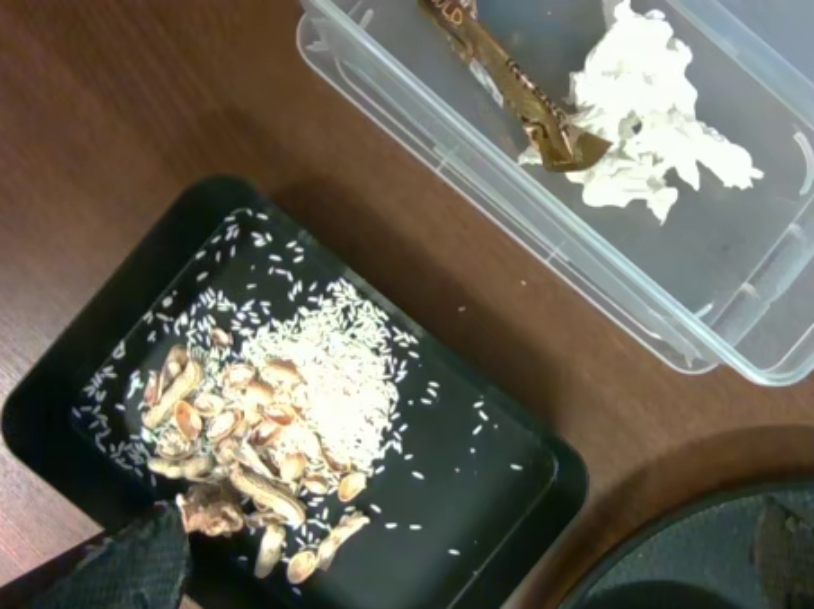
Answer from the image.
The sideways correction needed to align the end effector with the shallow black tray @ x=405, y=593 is 42 mm left.
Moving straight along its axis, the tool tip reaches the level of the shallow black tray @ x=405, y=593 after 168 mm.
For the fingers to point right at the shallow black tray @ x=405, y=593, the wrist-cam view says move down.
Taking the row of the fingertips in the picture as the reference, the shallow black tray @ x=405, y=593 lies below it.
